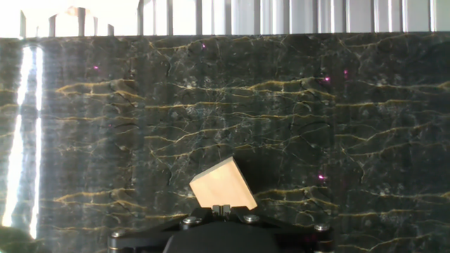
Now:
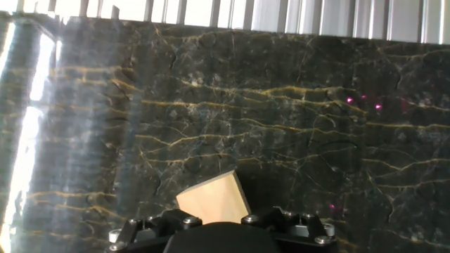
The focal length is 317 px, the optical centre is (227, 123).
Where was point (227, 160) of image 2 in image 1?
[225, 149]
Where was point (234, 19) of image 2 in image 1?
[216, 27]
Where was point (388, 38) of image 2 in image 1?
[347, 31]
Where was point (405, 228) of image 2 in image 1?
[374, 186]
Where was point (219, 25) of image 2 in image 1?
[203, 33]
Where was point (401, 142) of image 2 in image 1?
[365, 117]
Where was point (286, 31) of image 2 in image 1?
[262, 33]
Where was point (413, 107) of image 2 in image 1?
[372, 88]
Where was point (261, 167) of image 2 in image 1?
[254, 151]
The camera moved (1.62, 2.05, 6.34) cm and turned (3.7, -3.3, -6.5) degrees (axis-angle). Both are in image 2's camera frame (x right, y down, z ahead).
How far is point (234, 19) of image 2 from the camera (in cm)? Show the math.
Same point in image 1: (216, 27)
Lens distortion: small
Corrected for the turn = (216, 27) rotated by (-3.7, 3.3, 6.5) degrees = (244, 49)
Disparity in y = 49 - 19 = 30 px
Pixels from centre = 49 - 123 = -74 px
Depth = (focal length * move down - pixels from centre * move ahead) / disparity = (317 * 2.05 - (-74) * 6.34) / 30 = (649.85 - (-469.16)) / 30 = 1119.01 / 30 = 37.3 cm
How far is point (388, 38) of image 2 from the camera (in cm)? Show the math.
Same point in image 1: (347, 31)
Lens distortion: small
Corrected for the turn = (347, 31) rotated by (-3.7, 3.3, 6.5) degrees = (375, 66)
Disparity in y = 66 - 38 = 28 px
Pixels from centre = 66 - 123 = -57 px
Depth = (focal length * move down - pixels from centre * move ahead) / disparity = (317 * 2.05 - (-57) * 6.34) / 28 = (649.85 - (-361.38)) / 28 = 1011.23 / 28 = 36.1 cm
